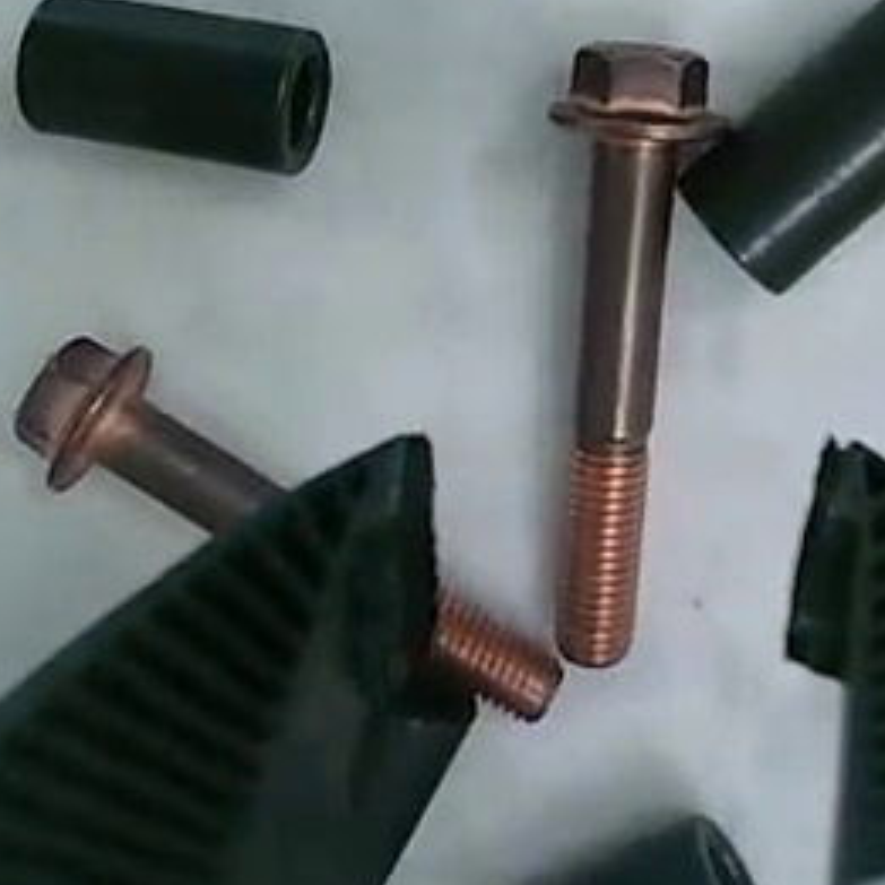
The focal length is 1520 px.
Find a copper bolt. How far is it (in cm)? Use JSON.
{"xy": [86, 418], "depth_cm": 19.1}
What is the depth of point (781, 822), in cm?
19.2
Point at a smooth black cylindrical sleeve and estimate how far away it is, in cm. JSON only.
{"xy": [191, 83], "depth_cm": 17.5}
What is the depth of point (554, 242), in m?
0.188
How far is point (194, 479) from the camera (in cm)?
19.2
